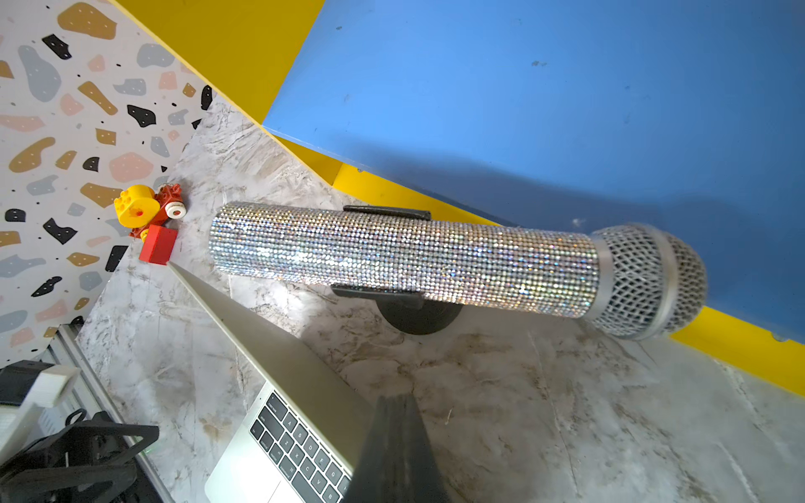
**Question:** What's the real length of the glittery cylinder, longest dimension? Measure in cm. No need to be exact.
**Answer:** Around 18 cm, longest side.

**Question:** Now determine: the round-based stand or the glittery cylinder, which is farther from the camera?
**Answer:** Probably the round-based stand.

